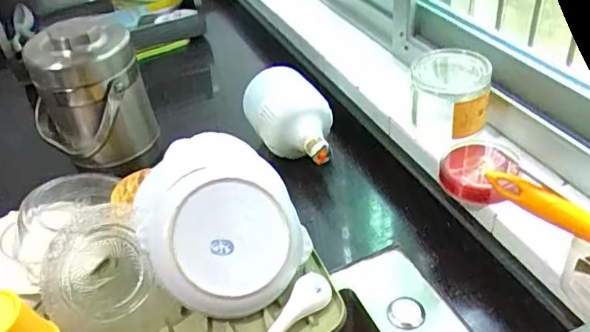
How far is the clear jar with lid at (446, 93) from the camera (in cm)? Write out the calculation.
Opposite edges: (451, 48), (451, 139)
Physical span ≈ 10.0 cm
Span in pixels = 139 − 48 = 91 px
Focal length ≈ 530 px
Depth = focal length × physical span ÷ span in pixels = 530 × 10.0 ÷ 91 = 58.2 cm
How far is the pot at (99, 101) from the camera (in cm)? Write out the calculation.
Opposite edges: (65, 19), (111, 167)
Physical span ≈ 21.1 cm
Span in pixels = √((111 − 65)² + (167 − 19)²) = 155 px
Depth = focal length × physical span ÷ span in pixels = 530 × 21.1 ÷ 155 = 72.1 cm
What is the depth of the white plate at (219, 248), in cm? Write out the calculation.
Opposite edges: (137, 235), (303, 236)
Physical span ≈ 16.9 cm
Span in pixels = √((303 − 137)² + (236 − 235)²) = 166 px
Depth = focal length × physical span ÷ span in pixels = 530 × 16.9 ÷ 166 = 54.0 cm
